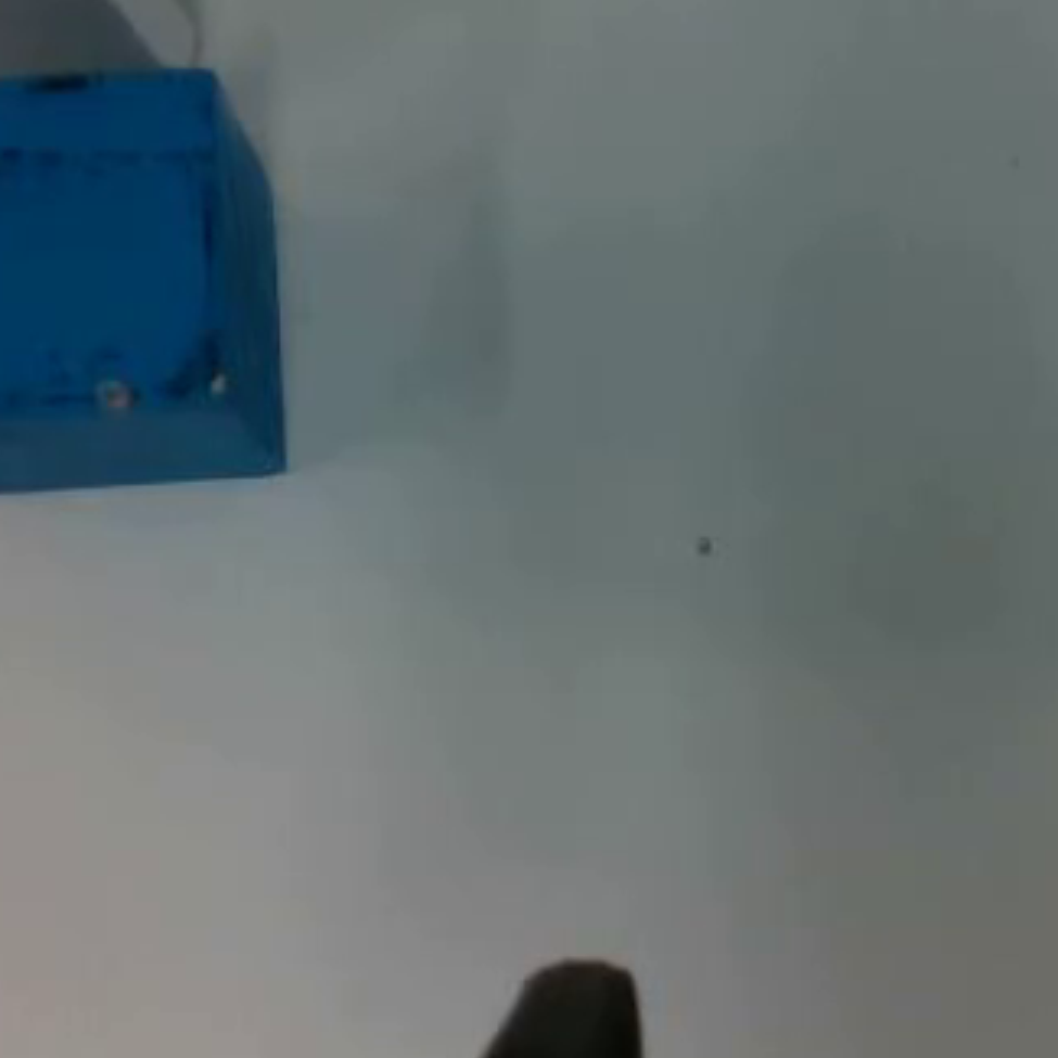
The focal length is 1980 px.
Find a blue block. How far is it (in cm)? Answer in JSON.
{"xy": [63, 232], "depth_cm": 28.1}
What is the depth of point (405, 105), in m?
0.338
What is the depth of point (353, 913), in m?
0.314
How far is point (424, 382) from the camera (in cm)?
32.9
